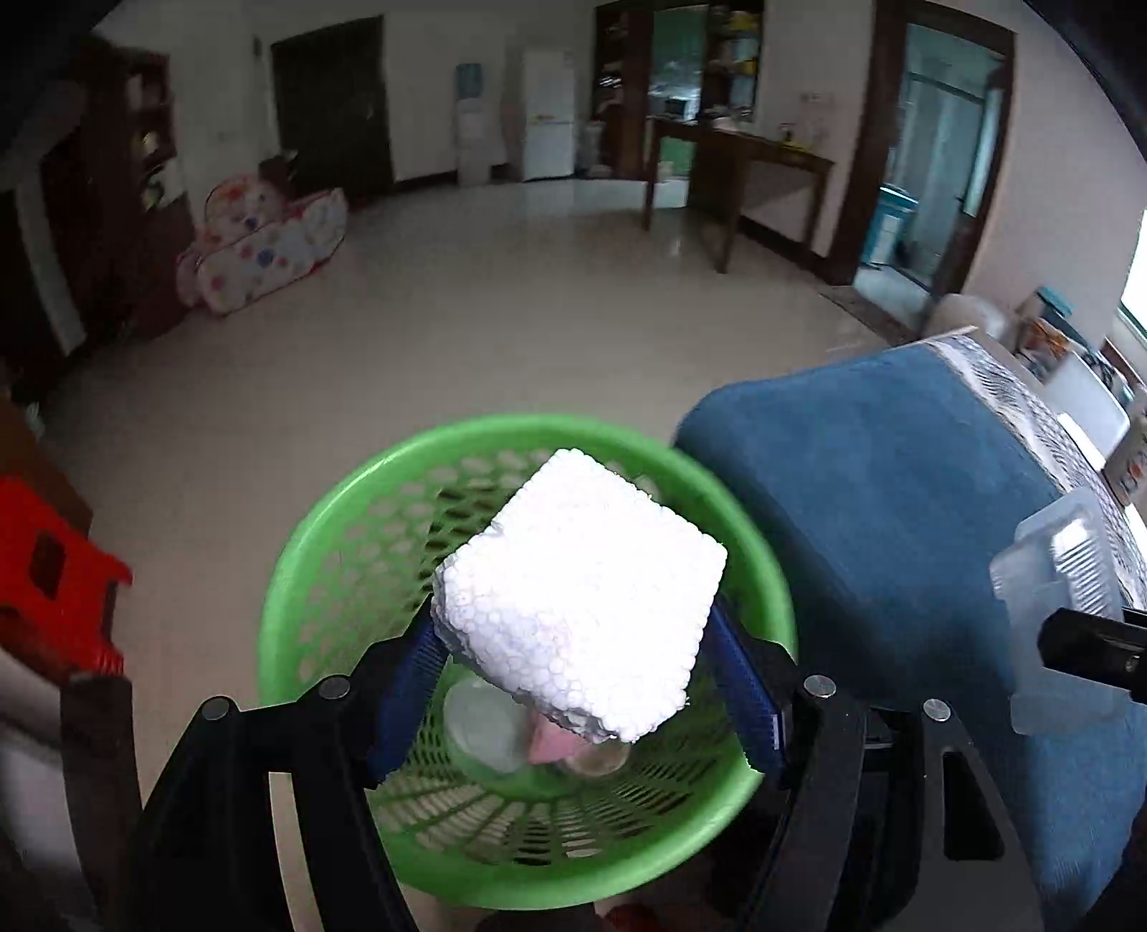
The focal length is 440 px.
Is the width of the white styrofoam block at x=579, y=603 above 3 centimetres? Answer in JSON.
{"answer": true}
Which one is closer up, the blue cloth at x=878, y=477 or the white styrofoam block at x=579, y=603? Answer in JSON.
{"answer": "white styrofoam block"}
